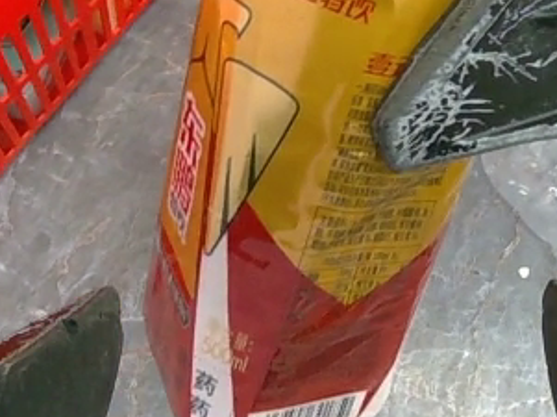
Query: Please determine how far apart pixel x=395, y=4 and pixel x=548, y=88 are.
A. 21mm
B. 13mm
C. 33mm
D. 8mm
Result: C. 33mm
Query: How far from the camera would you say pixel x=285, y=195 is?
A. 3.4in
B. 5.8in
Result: B. 5.8in
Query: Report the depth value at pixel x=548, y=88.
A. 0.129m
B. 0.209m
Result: A. 0.129m
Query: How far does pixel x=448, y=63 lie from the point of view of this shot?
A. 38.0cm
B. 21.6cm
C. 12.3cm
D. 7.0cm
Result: C. 12.3cm
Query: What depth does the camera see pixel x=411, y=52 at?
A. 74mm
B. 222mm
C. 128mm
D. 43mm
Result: C. 128mm
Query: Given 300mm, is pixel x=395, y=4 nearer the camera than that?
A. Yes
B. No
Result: A. Yes
